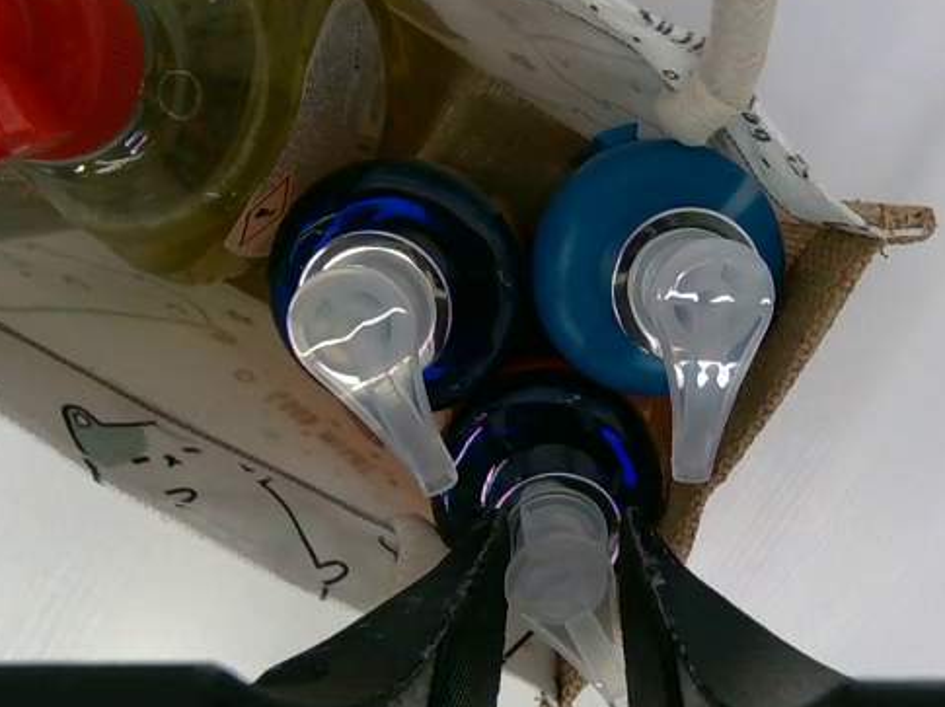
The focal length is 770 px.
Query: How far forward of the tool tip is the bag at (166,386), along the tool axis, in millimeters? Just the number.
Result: 37
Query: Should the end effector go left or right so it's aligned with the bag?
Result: left
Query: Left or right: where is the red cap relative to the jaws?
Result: left
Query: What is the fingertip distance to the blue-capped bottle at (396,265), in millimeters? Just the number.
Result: 58
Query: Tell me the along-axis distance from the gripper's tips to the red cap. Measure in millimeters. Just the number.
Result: 9
